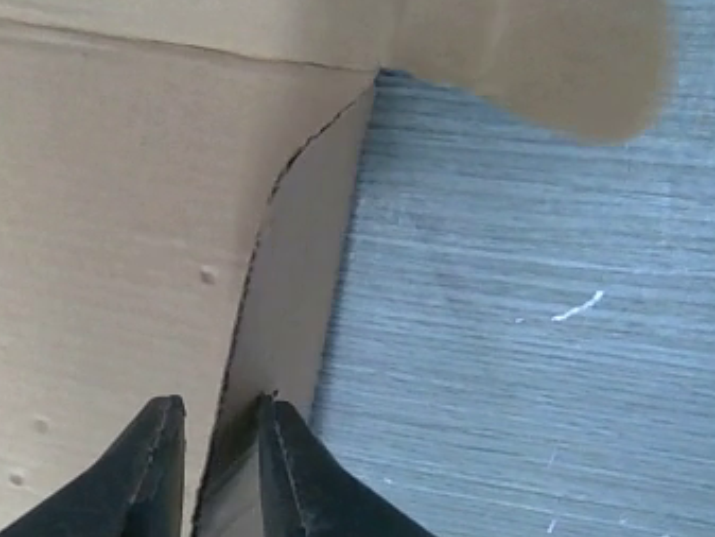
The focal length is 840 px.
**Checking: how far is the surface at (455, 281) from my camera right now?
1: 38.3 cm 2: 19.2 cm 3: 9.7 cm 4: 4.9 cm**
2

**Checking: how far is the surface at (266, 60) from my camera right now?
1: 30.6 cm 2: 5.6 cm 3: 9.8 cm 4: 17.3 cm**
4

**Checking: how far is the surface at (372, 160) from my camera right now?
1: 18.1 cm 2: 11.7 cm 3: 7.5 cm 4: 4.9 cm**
1

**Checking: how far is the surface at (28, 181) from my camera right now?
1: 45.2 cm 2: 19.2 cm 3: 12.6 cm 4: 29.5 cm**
2

